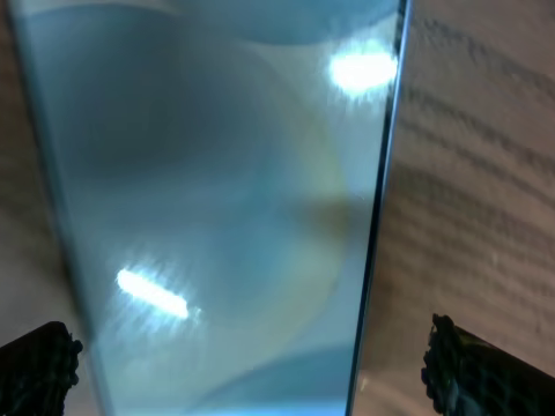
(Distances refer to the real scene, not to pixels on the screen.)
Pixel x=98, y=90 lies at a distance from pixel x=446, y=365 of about four inches.
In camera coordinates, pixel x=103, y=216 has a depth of four inches.
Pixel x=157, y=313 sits four inches from the camera.
